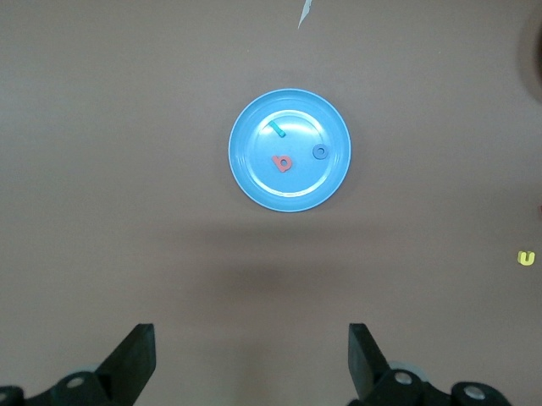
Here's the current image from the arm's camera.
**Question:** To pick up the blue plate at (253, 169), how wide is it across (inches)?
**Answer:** 7.8 inches

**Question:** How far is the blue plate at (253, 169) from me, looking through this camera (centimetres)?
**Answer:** 55.2 centimetres

